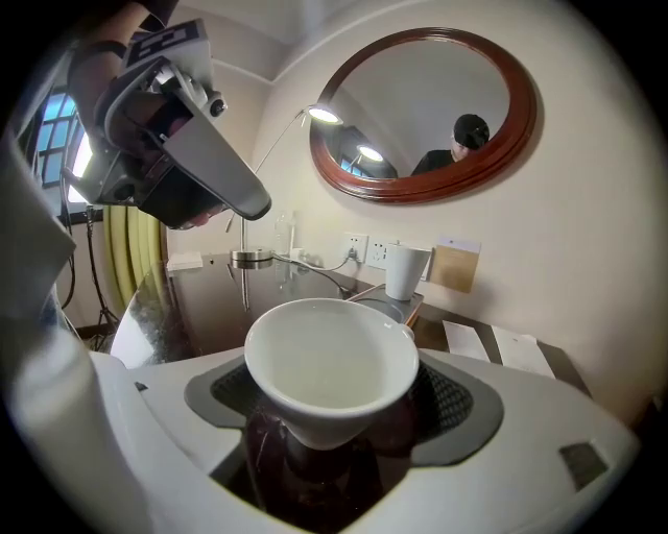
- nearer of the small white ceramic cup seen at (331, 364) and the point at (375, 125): The small white ceramic cup seen at (331, 364).
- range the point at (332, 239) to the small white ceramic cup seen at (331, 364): 49 cm.
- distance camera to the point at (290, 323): 11 cm.
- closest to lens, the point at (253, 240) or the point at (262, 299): The point at (262, 299).
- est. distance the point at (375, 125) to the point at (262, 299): 60 cm.
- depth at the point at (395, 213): 41 cm.
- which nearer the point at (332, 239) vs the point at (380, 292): The point at (380, 292).
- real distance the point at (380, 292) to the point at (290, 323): 22 cm.
